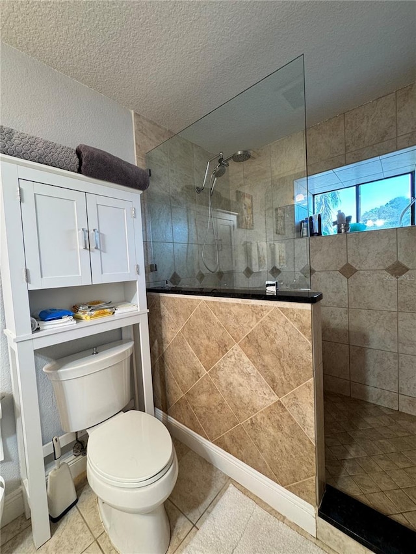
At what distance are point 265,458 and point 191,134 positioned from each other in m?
2.25

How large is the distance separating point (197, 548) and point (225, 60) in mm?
2447

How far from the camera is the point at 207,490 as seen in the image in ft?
3.90

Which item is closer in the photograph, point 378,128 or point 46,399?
point 46,399

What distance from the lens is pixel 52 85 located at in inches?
50.3

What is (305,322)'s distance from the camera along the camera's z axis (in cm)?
91

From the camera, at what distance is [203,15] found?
3.39 ft

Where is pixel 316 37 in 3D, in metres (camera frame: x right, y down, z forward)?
(0.58, -1.28, 1.19)

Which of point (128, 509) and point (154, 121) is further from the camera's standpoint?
point (154, 121)

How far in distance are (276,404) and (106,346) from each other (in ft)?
3.32

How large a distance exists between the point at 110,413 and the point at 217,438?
0.63 metres

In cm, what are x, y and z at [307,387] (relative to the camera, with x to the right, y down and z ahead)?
(42, 47, 93)

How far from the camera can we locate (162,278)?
1777 mm

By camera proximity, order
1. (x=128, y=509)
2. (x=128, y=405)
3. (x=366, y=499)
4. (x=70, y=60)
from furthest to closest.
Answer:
1. (x=128, y=405)
2. (x=70, y=60)
3. (x=366, y=499)
4. (x=128, y=509)

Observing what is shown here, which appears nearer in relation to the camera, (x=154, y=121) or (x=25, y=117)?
(x=25, y=117)

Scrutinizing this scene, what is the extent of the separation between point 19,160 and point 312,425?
65.6 inches

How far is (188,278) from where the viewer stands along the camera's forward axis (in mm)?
1812

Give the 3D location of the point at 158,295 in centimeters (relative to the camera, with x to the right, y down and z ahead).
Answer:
(-35, 13, 154)

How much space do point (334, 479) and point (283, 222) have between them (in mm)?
1486

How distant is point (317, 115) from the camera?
1.82 m

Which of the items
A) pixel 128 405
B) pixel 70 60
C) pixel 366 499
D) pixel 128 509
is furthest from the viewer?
pixel 128 405

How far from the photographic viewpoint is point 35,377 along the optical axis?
99 cm

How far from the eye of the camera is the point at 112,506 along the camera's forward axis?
0.86 meters
